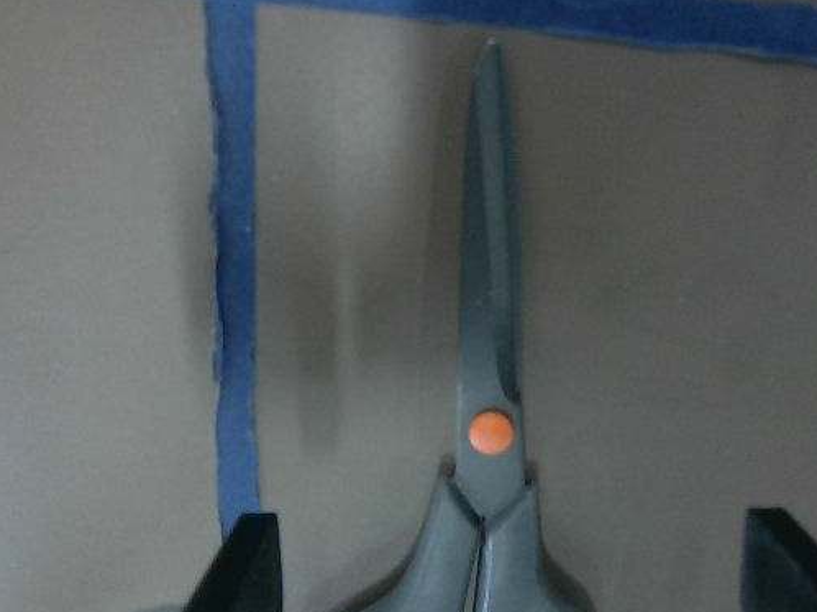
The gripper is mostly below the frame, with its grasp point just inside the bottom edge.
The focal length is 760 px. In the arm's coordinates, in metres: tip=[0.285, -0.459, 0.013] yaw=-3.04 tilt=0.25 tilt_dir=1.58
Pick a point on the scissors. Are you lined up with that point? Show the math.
Scissors: pixel (481, 534)
Going straight down, the gripper lands at: (501, 521)
Error right in the image ≈ -0.004 m
Error up in the image ≈ -0.005 m
Image right, in the arm's axes = (cos(yaw), sin(yaw)) = (cos(-3.04), sin(-3.04)) = (-0.995, -0.101)
Image up, in the arm's axes = (-sin(yaw), cos(yaw)) = (0.101, -0.995)
Move = error right · image right + error up · image up = -0.004 · (-0.995, -0.101) + (-0.005) · (0.101, -0.995) = (0.003, 0.005) m
Goal = tip + move = (0.285, -0.459) + (0.003, 0.005) = (0.288, -0.454) m
Length of the move = √(0.003² + 0.005²) = 0.006 m
Lined up (within 0.02 m)? 0.006 < 0.02, so yes
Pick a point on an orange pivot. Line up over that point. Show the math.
Orange pivot: pixel (492, 432)
Going straight down, the gripper lands at: (501, 521)
Error right in the image ≈ -0.002 m
Error up in the image ≈ 0.025 m
Image right, in the arm's axes = (cos(yaw), sin(yaw)) = (cos(-3.04), sin(-3.04)) = (-0.995, -0.101)
Image up, in the arm's axes = (-sin(yaw), cos(yaw)) = (0.101, -0.995)
Move = error right · image right + error up · image up = -0.002 · (-0.995, -0.101) + 0.025 · (0.101, -0.995) = (0.005, -0.025) m
Goal = tip + move = (0.285, -0.459) + (0.005, -0.025) = (0.290, -0.484) m
Length of the move = √(0.005² + (-0.025)²) = 0.025 m
Lined up already (within 0.02 m)? 0.025 ≥ 0.02, so no
